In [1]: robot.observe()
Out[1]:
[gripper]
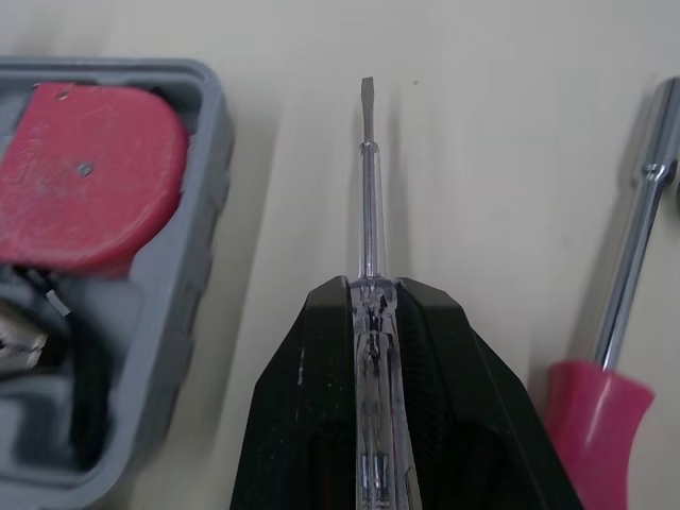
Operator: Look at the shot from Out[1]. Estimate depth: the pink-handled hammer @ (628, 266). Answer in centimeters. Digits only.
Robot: 10.6
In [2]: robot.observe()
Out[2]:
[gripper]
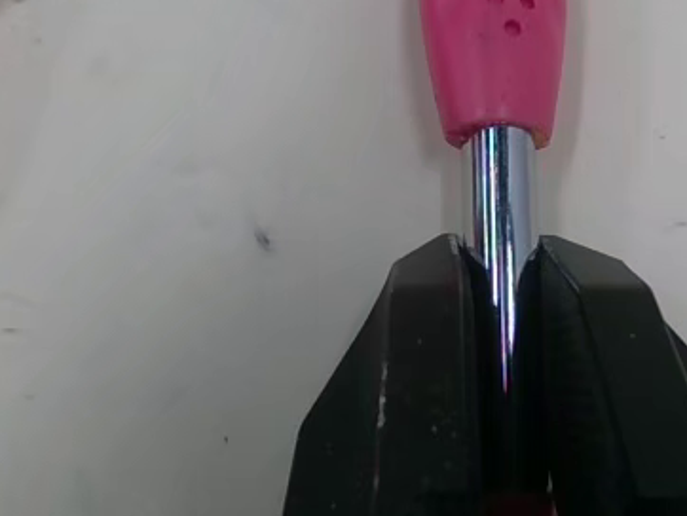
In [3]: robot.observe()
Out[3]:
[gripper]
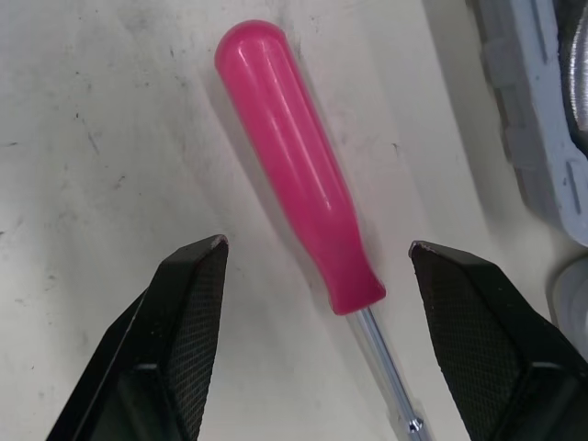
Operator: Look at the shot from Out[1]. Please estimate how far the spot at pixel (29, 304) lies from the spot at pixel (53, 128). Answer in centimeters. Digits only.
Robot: 5.4
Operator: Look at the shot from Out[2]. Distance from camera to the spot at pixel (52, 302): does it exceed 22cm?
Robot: No.
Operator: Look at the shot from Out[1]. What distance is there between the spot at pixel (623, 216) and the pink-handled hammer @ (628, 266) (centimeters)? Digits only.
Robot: 1.6
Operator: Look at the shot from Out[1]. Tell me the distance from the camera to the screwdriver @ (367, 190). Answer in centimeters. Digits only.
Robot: 11.9
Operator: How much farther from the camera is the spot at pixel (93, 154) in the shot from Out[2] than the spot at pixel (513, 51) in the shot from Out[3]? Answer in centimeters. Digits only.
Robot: 2.2
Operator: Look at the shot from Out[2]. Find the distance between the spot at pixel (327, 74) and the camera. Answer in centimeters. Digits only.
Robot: 11.1
